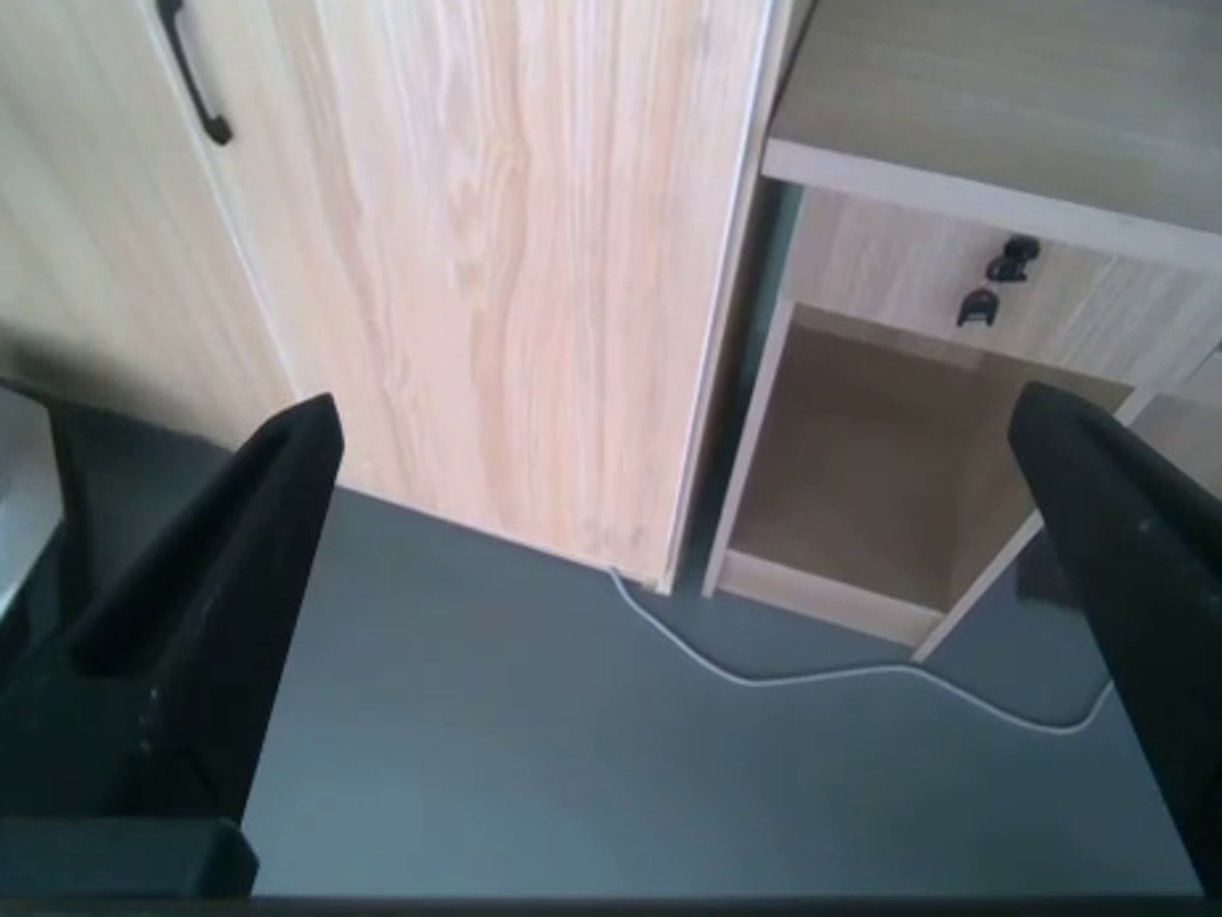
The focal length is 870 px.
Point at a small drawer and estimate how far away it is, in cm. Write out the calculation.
Pixel: (1106, 316)
Opposite edges: (791, 244), (1217, 341)
Apparent span = sqrt((1217 - 791)**2 + (341 - 244)**2) = 437 px
True span ~ 28.8 cm
Depth = focal length * true span / apparent span = 870 * 28.8 / 437 = 57.3 cm
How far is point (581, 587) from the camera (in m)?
1.130
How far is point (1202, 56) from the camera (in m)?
0.606
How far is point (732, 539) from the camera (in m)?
1.017
